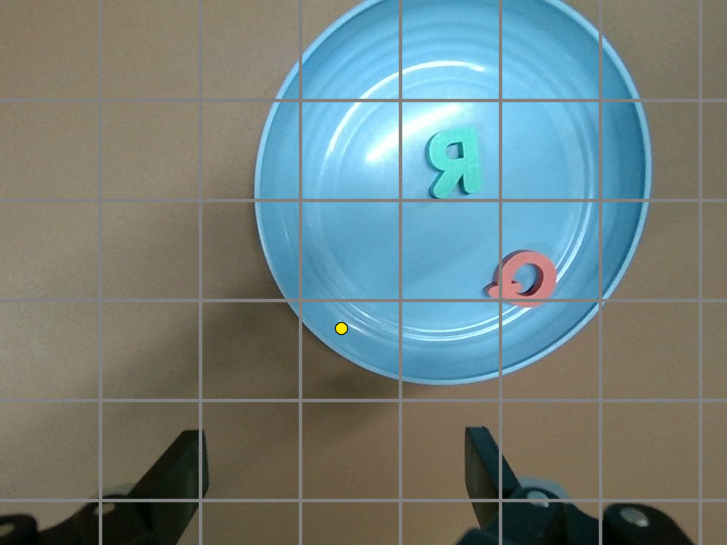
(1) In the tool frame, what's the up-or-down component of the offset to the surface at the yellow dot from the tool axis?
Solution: up: 2.3 cm
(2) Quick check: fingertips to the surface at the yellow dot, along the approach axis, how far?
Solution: approx. 7.2 cm
